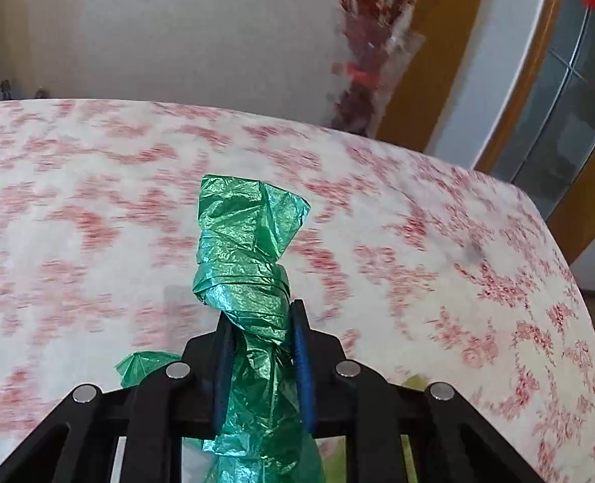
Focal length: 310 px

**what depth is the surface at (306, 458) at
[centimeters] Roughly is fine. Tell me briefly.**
The surface at (306, 458) sits 9 cm from the camera.

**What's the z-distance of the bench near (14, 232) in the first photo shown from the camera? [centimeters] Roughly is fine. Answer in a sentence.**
The range from the camera to the bench near (14, 232) in the first photo shown is 16 cm.

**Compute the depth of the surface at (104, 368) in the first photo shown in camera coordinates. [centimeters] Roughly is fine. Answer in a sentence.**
The camera is separated from the surface at (104, 368) in the first photo shown by 13 cm.

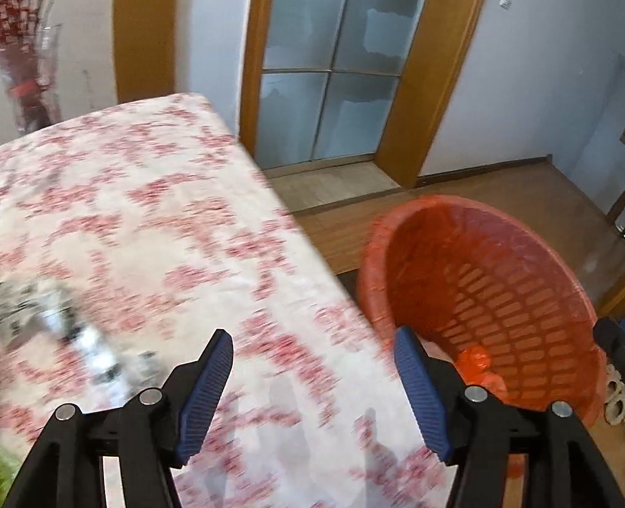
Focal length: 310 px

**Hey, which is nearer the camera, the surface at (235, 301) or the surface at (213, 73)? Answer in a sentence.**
Of the surface at (213, 73) and the surface at (235, 301), the one nearer the lens is the surface at (235, 301).

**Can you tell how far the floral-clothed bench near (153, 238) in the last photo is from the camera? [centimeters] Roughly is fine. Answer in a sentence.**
From where the picture was taken, the floral-clothed bench near (153, 238) in the last photo is about 20 cm away.

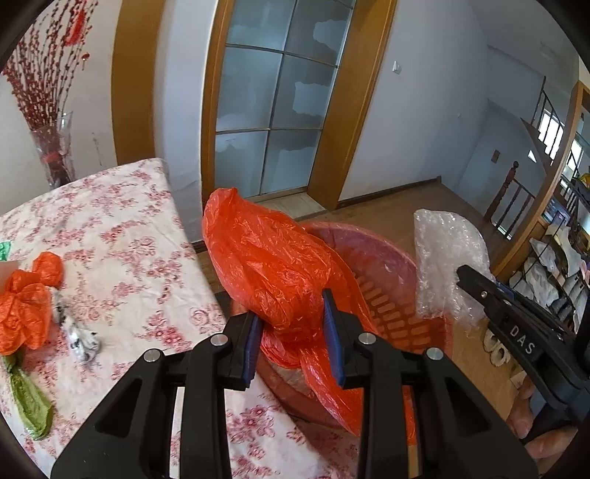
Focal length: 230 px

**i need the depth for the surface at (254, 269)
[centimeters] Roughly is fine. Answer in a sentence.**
The image puts the surface at (254, 269) at a depth of 11 cm.

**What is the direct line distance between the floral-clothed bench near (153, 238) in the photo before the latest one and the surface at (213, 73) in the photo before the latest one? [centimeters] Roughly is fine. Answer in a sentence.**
From the floral-clothed bench near (153, 238) in the photo before the latest one to the surface at (213, 73) in the photo before the latest one it is 75 cm.

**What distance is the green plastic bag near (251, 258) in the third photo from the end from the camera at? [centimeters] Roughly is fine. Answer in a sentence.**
The camera's distance to the green plastic bag near (251, 258) in the third photo from the end comes out to 11 cm.

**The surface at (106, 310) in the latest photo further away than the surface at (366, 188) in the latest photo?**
no

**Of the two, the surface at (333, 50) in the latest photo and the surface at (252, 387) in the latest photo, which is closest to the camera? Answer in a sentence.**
Comparing how far the surface at (333, 50) in the latest photo and the surface at (252, 387) in the latest photo are from the camera, the nearer is the surface at (252, 387) in the latest photo.

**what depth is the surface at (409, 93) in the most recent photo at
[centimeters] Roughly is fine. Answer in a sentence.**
The surface at (409, 93) in the most recent photo has a depth from the camera of 139 cm.

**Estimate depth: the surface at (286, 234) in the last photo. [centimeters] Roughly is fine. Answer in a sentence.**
The depth of the surface at (286, 234) in the last photo is 13 cm.

